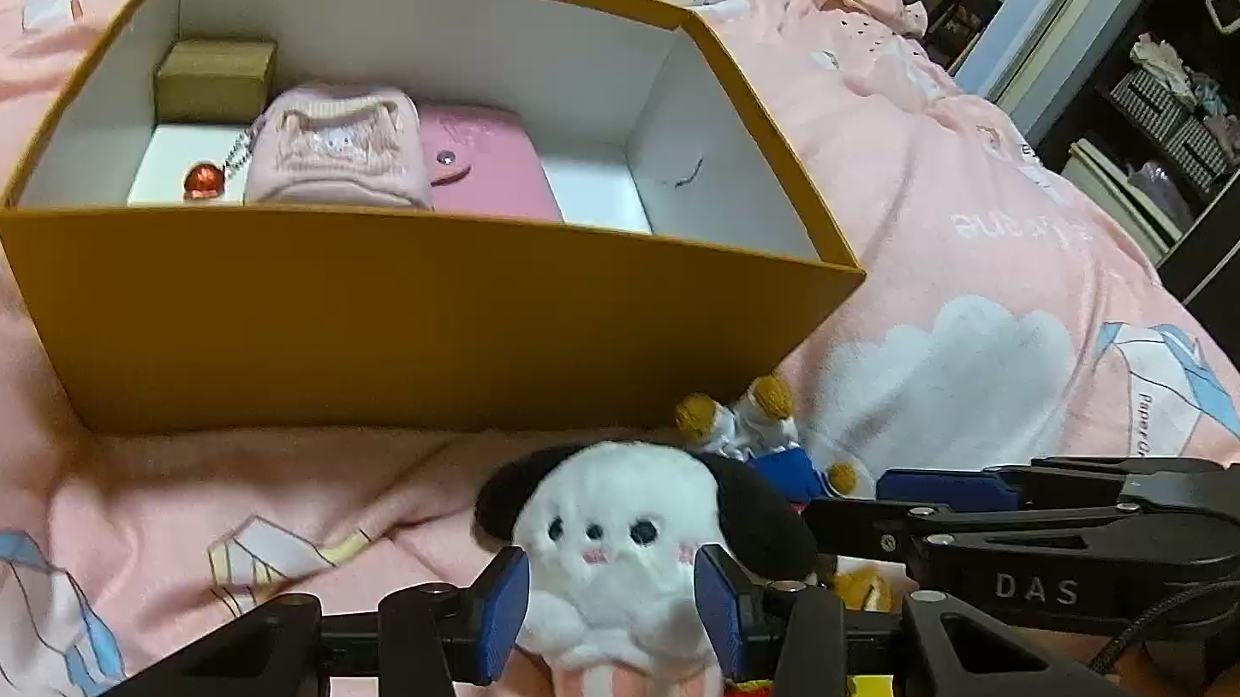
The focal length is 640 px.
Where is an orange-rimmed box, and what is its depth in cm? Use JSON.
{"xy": [696, 255], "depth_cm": 19.9}
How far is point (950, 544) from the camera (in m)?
0.14
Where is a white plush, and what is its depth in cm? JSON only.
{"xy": [611, 595], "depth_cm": 17.8}
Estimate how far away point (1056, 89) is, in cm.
157.9
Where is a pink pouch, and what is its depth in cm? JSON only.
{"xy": [330, 143], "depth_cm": 27.1}
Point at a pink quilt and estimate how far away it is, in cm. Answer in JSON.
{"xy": [1010, 329], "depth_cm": 25.6}
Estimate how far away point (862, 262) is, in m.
0.28
